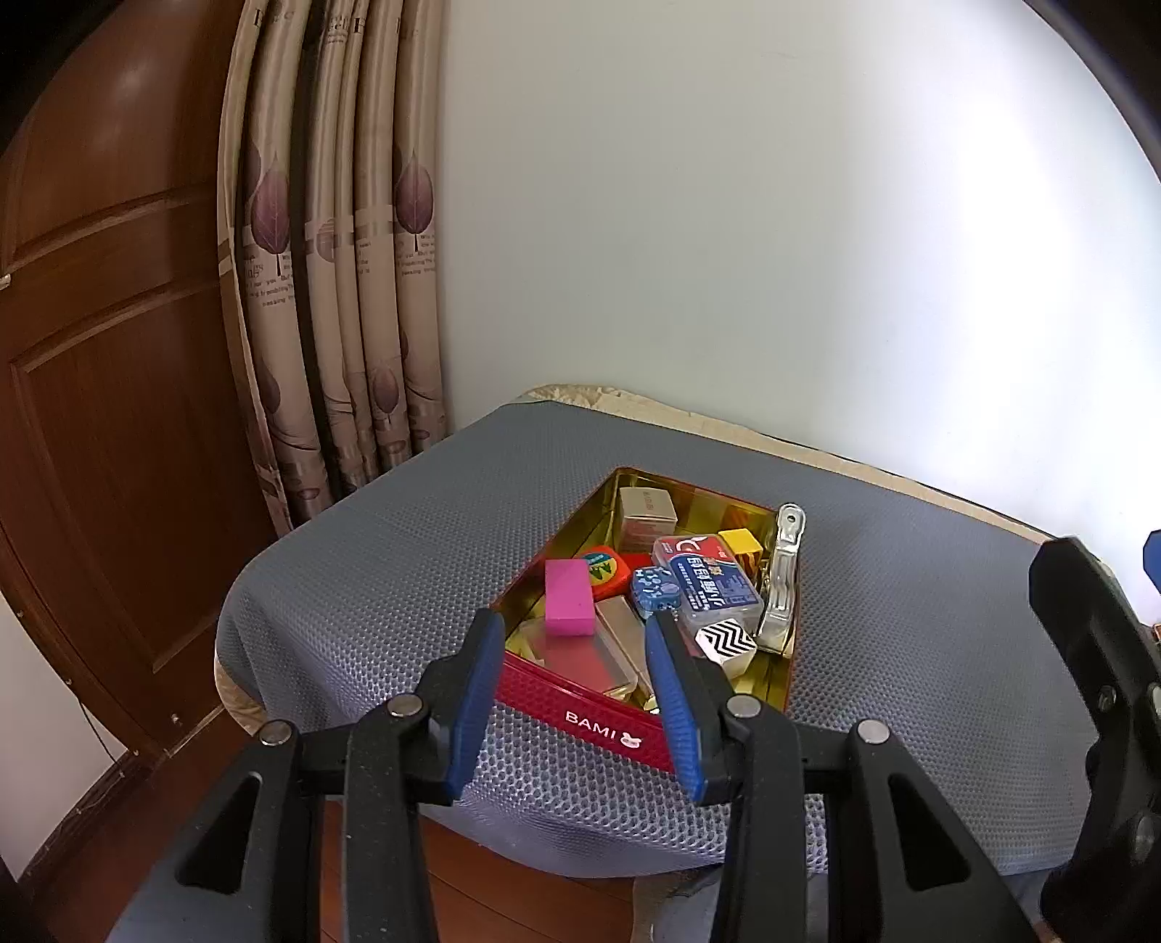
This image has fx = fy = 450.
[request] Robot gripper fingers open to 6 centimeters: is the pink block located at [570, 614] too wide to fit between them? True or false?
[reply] false
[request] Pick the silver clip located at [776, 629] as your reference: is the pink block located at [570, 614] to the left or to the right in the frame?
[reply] left
